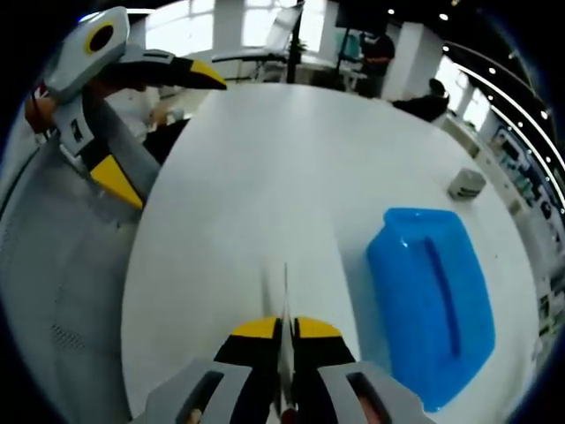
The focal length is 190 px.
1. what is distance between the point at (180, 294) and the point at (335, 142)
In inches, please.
Best guess: 12.1 inches.
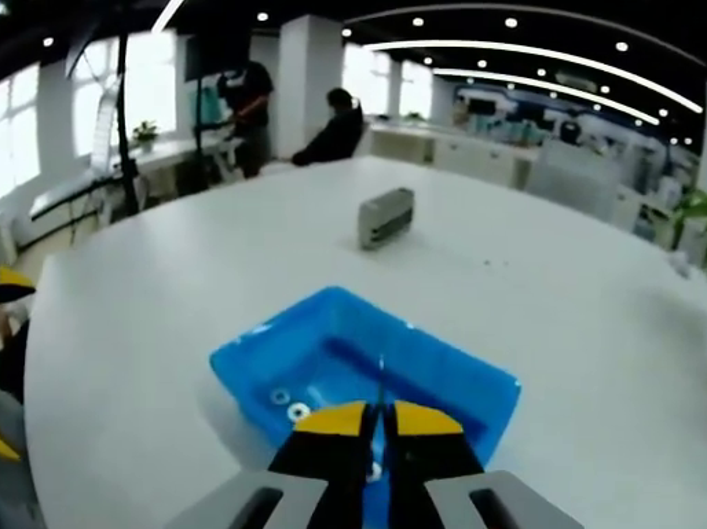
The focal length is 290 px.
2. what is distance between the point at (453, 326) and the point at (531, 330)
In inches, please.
Best guess: 3.6 inches.
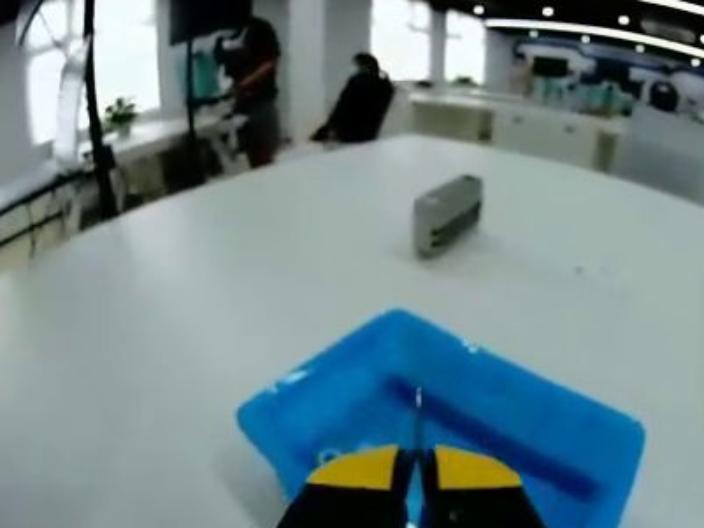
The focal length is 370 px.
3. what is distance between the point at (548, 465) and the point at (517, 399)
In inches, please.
Best guess: 1.9 inches.
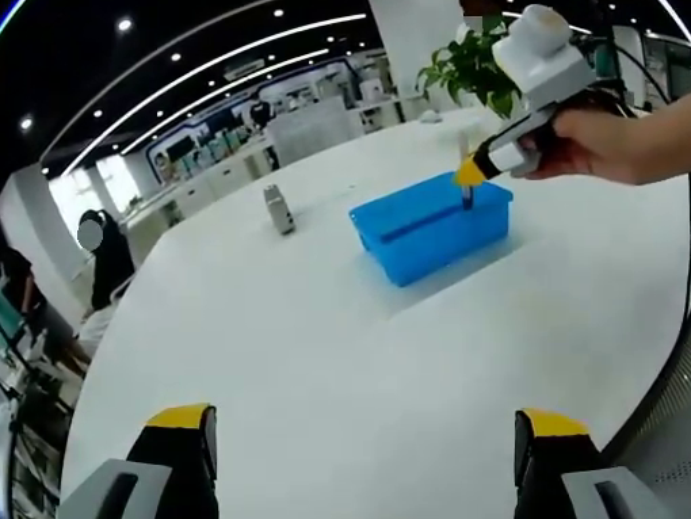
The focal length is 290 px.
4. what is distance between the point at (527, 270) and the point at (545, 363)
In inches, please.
Best guess: 4.4 inches.
